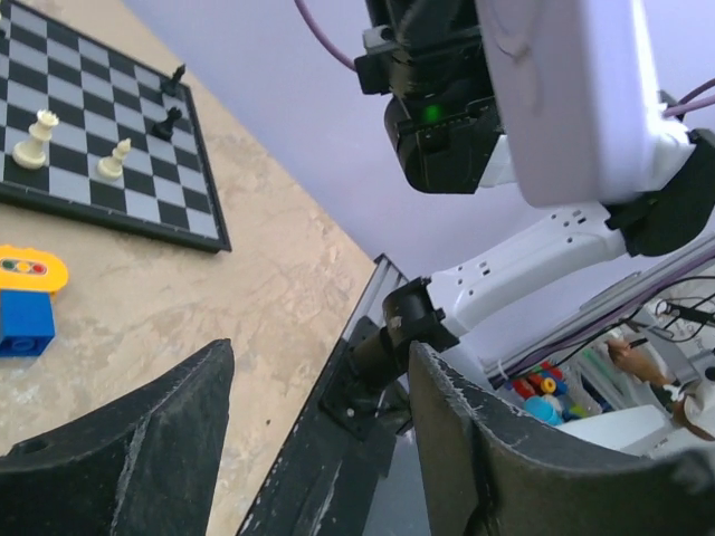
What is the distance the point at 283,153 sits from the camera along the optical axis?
0.826m

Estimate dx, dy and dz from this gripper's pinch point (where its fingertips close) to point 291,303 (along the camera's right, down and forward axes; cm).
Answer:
(-7.4, 1.9, 46.5)

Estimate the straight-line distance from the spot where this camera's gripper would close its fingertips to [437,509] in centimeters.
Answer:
5.9

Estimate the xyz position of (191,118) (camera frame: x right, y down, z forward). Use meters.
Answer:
(-0.232, -0.208, 0.662)

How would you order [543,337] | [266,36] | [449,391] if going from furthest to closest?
[543,337]
[266,36]
[449,391]

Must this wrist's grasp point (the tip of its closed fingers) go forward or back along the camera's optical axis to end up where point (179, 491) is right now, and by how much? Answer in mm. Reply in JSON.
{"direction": "back", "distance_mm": 50}

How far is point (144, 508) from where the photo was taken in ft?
0.262

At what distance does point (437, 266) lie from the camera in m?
0.859

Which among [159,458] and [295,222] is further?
[295,222]

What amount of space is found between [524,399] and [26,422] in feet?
2.701

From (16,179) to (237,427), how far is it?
293mm

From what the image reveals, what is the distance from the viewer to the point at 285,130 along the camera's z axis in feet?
2.654

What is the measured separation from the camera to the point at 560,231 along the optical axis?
0.485 meters

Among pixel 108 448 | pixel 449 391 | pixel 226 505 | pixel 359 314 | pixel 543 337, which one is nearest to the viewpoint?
pixel 108 448

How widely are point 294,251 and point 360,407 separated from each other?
0.798ft

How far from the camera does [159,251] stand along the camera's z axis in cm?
50.2

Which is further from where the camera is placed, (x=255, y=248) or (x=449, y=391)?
(x=255, y=248)

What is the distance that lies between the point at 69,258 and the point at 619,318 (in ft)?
2.536

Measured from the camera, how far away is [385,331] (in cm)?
58.2

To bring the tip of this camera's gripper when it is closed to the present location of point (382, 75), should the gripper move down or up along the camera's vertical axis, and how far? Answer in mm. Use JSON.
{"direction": "up", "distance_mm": 153}

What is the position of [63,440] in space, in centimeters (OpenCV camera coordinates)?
(-4.7, 2.8, 7.5)

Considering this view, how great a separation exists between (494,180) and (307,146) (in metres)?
0.498

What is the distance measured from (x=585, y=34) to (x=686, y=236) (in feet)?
1.360

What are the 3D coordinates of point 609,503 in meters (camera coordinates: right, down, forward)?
(0.023, 0.022, 0.045)

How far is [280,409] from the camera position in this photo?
0.493 m

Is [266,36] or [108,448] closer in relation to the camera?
[108,448]

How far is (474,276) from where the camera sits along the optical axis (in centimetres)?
52.1
